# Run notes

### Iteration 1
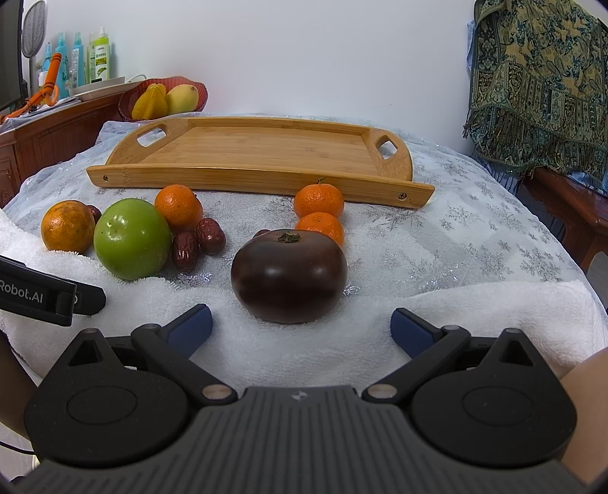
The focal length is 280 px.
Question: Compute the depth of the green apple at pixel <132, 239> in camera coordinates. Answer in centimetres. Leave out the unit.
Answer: 15.5

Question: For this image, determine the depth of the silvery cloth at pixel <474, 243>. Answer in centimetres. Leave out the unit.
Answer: 23.5

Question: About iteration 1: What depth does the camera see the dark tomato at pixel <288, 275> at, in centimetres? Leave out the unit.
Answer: 13.6

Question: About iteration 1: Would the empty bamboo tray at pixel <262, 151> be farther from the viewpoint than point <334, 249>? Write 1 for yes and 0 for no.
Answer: 1


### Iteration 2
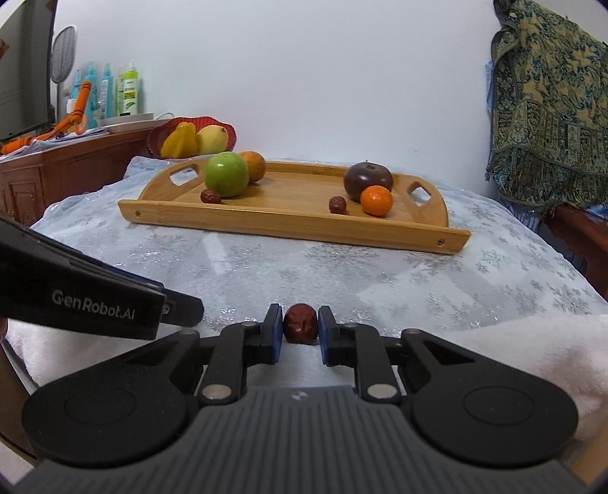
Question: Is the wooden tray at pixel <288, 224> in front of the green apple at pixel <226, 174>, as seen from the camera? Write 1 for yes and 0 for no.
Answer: 1

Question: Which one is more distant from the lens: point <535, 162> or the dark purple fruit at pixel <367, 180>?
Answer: point <535, 162>

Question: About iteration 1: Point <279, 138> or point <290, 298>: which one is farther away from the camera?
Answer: point <279, 138>

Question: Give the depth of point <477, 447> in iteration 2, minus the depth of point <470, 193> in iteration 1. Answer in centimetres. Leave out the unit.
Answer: -29.8


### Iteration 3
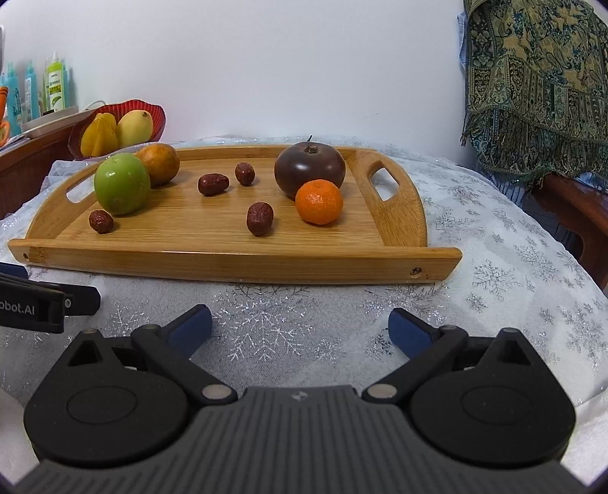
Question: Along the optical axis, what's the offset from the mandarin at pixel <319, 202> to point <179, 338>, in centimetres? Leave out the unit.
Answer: -11.1

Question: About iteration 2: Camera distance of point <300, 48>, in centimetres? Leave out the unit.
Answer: 66.3

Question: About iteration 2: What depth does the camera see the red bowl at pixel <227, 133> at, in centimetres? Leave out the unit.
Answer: 58.2

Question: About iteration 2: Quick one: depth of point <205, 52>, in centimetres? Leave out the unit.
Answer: 70.4

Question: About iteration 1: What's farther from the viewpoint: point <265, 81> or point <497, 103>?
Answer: point <265, 81>

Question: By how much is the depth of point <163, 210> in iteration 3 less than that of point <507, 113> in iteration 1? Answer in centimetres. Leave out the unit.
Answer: 25.9

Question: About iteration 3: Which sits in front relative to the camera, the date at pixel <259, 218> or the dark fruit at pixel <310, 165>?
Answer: date

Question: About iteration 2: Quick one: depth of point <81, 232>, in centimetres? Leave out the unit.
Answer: 27.7

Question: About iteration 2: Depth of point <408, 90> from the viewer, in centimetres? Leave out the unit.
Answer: 65.9

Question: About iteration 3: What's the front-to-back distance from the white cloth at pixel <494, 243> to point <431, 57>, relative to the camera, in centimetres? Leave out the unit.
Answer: 29.9

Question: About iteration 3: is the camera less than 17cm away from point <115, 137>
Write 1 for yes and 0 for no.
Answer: 0

